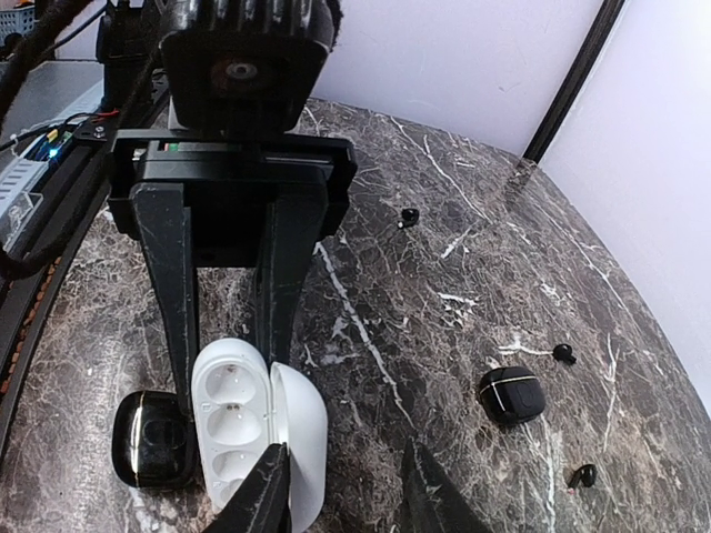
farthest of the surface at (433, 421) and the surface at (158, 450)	the surface at (433, 421)
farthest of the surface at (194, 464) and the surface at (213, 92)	the surface at (194, 464)
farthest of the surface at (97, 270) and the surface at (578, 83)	the surface at (578, 83)
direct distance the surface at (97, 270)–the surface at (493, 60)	720 mm
